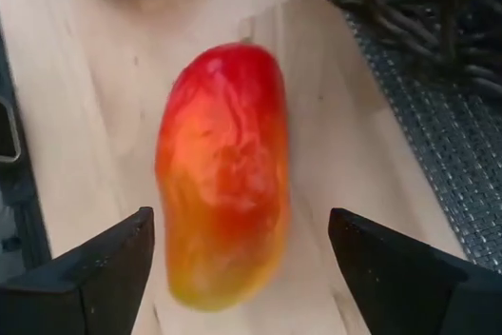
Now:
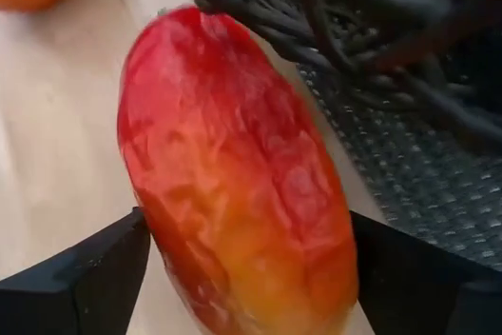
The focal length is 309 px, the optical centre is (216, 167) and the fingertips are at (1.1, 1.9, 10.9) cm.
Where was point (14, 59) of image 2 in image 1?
[100, 22]
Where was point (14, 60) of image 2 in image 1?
[100, 23]
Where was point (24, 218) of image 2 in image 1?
[111, 168]
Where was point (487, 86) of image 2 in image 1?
out of view
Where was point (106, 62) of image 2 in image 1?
[186, 31]
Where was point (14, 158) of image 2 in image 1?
[104, 116]
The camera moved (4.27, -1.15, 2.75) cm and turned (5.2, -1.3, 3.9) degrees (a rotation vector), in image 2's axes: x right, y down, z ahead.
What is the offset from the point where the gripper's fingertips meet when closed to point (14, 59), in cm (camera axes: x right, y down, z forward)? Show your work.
Match in image 1: (100, 22)
Lens distortion: small
Corrected for the turn = (100, 22) rotated by (-5.2, 1.3, -3.9) degrees = (104, 63)
Parallax in x = 104 − 14 = 90 px
Pixels from centre = 104 − 216 = -112 px
Depth = (focal length × move right − pixels from centre × move ahead) ÷ parallax = (309 × 4.27 − (-112) × 2.75) ÷ 90 = (1319.43 − (-308)) ÷ 90 = 1627.43 ÷ 90 = 18.1 cm
Right of the camera = (x − centre x) × depth ÷ focal length = (14 − 216) × 18.1 ÷ 309 = -11.8 cm
Down from the camera = (y − centre y) × depth ÷ focal length = (59 − 167) × 18.1 ÷ 309 = -6.3 cm
Offset = (right, down, depth) − fingertips = (-11.8, -6.3, 18.1) − (1.1, 1.9, 10.9) = (-12.9, -8.2, 7.2) cm
Between the fingers? no
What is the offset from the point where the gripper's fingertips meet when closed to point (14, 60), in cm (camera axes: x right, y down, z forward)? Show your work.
Match in image 1: (100, 23)
Lens distortion: small
Corrected for the turn = (100, 23) rotated by (-5.2, 1.3, -3.9) degrees = (104, 64)
Parallax in x = 104 − 14 = 90 px
Pixels from centre = 104 − 216 = -112 px
Depth = (focal length × move right − pixels from centre × move ahead) ÷ parallax = (309 × 4.27 − (-112) × 2.75) ÷ 90 = (1319.43 − (-308)) ÷ 90 = 1627.43 ÷ 90 = 18.1 cm
Right of the camera = (x − centre x) × depth ÷ focal length = (14 − 216) × 18.1 ÷ 309 = -11.8 cm
Down from the camera = (y − centre y) × depth ÷ focal length = (60 − 167) × 18.1 ÷ 309 = -6.3 cm
Offset = (right, down, depth) − fingertips = (-11.8, -6.3, 18.1) − (1.1, 1.9, 10.9) = (-12.9, -8.2, 7.2) cm
Between the fingers? no
